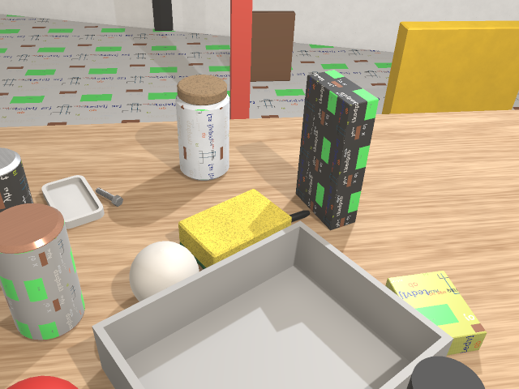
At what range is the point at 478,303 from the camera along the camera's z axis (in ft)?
1.83

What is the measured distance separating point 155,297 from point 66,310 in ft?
0.30

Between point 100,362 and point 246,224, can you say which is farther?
point 246,224

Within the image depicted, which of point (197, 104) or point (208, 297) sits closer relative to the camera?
point (208, 297)

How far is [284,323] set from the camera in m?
0.52

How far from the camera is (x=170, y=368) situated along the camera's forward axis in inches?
18.68

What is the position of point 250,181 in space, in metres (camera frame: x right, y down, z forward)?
(-0.012, -0.019, 0.725)

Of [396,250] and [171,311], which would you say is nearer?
[171,311]

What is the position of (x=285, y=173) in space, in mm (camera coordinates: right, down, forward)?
(38, -30, 743)

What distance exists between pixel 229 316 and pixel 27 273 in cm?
19.7

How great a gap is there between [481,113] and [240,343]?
656 millimetres

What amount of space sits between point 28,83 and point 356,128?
8.627 feet

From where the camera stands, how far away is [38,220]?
0.45 meters

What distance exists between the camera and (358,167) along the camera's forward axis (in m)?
0.60

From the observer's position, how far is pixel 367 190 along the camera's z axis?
71.7 cm

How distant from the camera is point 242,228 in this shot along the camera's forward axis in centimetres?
58.6

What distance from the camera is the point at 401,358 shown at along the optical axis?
493mm
